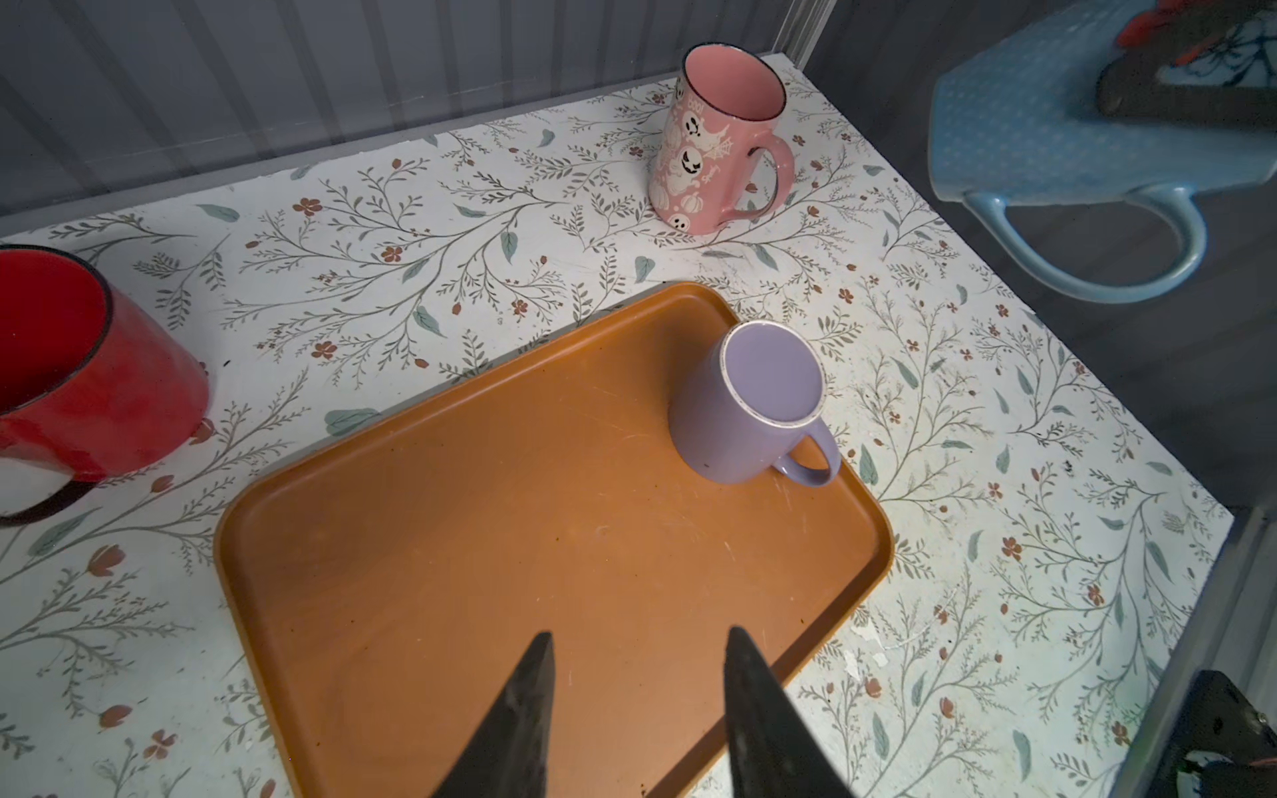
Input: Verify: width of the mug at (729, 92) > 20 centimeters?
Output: Nope
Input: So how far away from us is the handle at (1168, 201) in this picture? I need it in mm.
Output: 171
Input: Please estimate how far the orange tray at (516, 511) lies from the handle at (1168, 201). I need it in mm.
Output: 340
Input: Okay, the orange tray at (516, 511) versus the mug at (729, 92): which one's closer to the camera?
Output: orange tray
